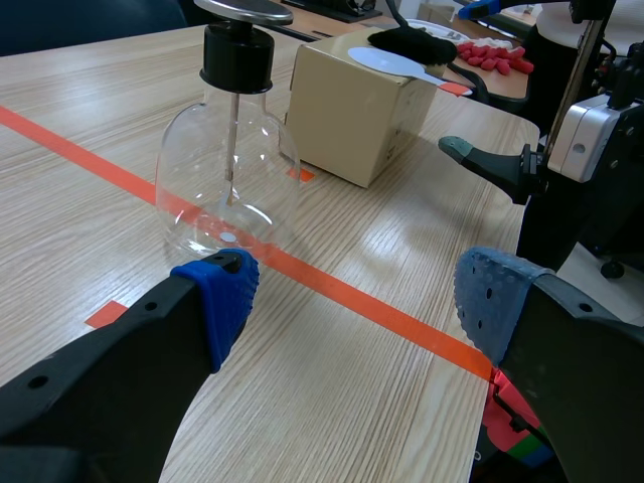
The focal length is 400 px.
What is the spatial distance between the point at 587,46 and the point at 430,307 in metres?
0.22

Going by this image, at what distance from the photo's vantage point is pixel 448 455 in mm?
203

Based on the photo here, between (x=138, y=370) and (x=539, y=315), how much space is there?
0.09m

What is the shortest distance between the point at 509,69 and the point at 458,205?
0.62 meters

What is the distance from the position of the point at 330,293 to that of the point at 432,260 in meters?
0.10

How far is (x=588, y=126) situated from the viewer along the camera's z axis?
0.25m

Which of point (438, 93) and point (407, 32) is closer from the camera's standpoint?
point (407, 32)

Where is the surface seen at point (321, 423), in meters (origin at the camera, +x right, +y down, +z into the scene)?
(-0.002, 0.090, 0.203)

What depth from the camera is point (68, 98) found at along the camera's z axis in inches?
15.99

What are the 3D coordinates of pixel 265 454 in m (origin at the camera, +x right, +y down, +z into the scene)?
(-0.029, 0.097, 0.186)

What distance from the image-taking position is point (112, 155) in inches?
13.55

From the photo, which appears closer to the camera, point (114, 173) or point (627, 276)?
point (114, 173)

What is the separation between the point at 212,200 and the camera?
235 mm

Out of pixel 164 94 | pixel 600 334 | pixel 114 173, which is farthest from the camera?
pixel 164 94

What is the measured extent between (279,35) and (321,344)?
680 mm

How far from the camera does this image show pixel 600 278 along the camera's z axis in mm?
1590

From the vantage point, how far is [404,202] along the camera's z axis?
1.238ft

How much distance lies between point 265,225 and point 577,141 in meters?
0.21

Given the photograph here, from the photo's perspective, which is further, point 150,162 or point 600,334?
point 150,162

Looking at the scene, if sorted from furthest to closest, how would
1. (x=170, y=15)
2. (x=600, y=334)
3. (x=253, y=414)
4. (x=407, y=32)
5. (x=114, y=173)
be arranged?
(x=170, y=15) > (x=407, y=32) > (x=114, y=173) > (x=253, y=414) > (x=600, y=334)

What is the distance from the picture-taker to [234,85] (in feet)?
0.69

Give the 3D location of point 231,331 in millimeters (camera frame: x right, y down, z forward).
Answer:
(-28, 24, 117)

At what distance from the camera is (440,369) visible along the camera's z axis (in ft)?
0.79
